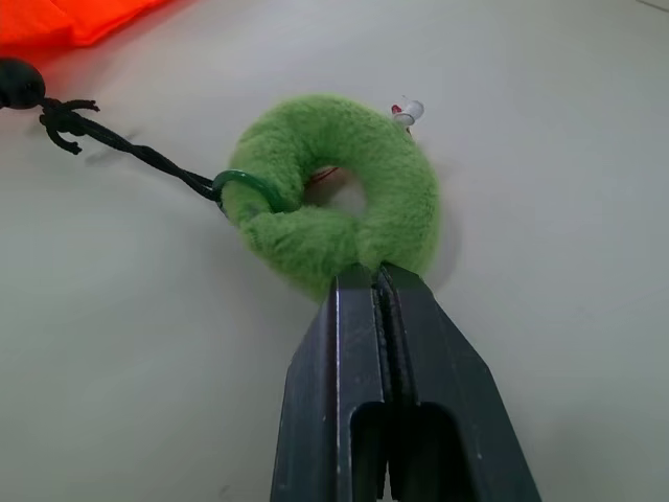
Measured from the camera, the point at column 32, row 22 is 17 centimetres away.
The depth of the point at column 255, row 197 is 11 centimetres.
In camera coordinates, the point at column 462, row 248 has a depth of 12 centimetres.
